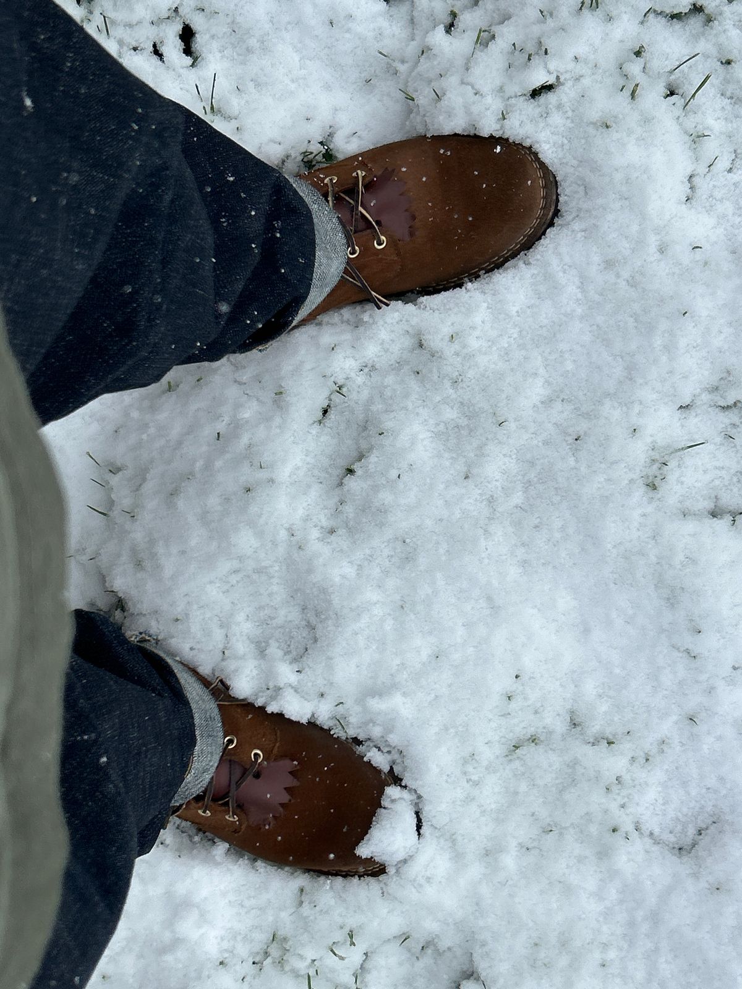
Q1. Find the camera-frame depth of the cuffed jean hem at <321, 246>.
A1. 76.6 centimetres

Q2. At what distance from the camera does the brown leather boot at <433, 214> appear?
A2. 84.1 centimetres

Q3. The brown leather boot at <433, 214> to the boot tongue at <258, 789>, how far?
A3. 47.1 centimetres

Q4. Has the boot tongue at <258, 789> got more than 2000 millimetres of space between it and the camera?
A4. no

